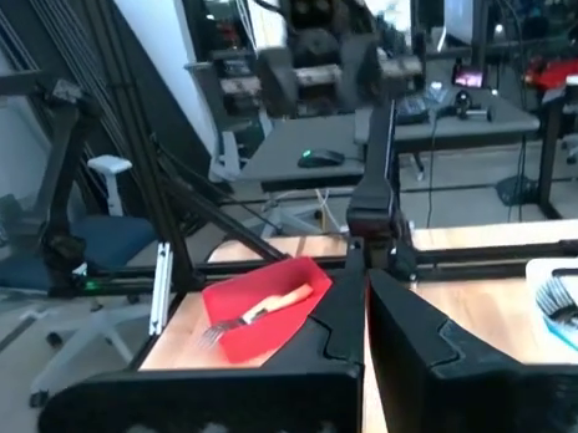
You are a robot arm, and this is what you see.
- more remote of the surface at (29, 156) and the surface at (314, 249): the surface at (29, 156)
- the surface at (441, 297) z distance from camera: 63.4cm
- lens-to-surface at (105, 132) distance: 272.2cm
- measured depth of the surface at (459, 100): 110.4cm
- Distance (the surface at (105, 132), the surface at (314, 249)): 233.1cm
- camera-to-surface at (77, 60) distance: 267.4cm
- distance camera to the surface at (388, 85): 34.3cm
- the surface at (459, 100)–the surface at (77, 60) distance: 248.3cm
